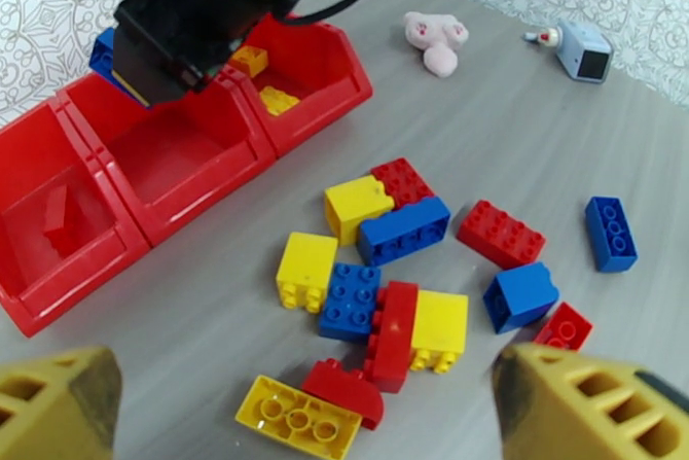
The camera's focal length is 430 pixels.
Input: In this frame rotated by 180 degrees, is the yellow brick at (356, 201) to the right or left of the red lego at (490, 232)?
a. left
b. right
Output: b.
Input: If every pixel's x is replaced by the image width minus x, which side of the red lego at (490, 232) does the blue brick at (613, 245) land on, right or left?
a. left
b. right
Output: a.
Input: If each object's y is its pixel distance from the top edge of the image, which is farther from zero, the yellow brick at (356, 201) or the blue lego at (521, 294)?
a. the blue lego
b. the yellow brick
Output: a.
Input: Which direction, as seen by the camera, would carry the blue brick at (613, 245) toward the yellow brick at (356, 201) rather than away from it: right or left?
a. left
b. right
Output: a.
